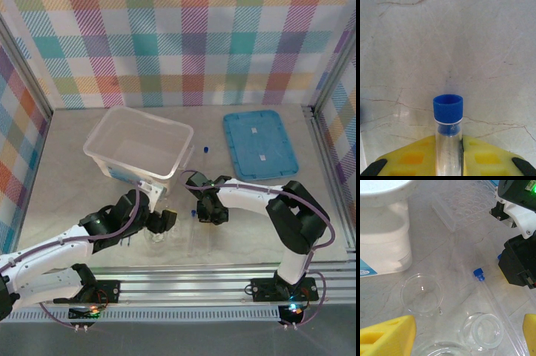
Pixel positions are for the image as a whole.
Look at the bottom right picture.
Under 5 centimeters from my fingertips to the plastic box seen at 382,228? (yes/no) No.
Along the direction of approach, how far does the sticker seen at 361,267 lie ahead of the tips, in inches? 3.6 inches.
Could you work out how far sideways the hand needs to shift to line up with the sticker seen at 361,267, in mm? Left: 131 millimeters.
